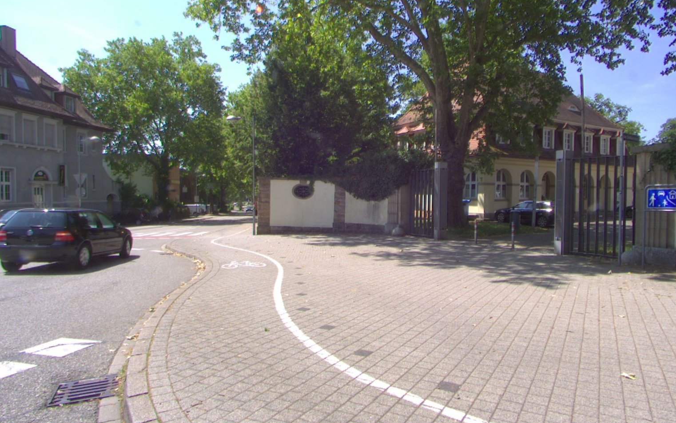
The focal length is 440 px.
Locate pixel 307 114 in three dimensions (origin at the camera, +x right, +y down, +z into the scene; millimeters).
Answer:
(-1466, -4473, 20928)

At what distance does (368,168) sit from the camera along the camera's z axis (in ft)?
66.6

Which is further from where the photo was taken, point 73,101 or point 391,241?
point 73,101

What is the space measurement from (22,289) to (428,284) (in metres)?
7.25

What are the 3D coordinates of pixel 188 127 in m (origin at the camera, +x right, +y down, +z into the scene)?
(-14.49, -7.84, 43.08)

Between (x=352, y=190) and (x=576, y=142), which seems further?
(x=576, y=142)

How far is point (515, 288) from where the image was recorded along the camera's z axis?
7.58 metres

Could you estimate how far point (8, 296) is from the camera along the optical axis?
7306 millimetres

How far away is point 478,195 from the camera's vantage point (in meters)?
28.3

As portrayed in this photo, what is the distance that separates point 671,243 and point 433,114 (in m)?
12.2

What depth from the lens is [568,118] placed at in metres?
33.6

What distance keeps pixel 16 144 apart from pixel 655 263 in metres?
36.9

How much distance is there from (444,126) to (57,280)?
1619 cm

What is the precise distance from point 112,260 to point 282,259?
4795 millimetres

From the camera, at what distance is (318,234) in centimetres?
2170

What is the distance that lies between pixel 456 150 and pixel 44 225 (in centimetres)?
1617

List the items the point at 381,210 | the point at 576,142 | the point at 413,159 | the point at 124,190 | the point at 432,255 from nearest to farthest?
1. the point at 432,255
2. the point at 413,159
3. the point at 381,210
4. the point at 576,142
5. the point at 124,190

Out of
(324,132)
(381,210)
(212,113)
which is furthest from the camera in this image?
(212,113)

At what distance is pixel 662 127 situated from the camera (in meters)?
48.5

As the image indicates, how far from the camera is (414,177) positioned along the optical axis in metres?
18.8

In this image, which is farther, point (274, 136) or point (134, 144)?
point (134, 144)

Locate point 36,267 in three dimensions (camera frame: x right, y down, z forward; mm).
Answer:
(-7259, 1301, 10852)

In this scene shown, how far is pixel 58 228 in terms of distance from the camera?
9.98 meters
